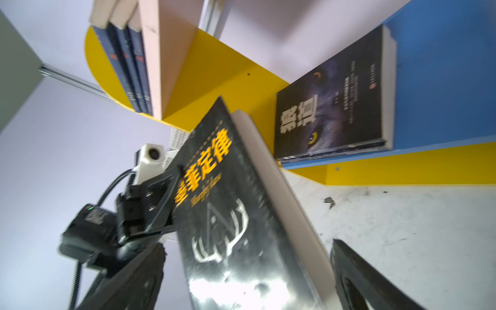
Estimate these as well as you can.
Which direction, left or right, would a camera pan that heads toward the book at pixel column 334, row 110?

right

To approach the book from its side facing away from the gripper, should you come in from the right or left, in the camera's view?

right

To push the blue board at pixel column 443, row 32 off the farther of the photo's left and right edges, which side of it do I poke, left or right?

right

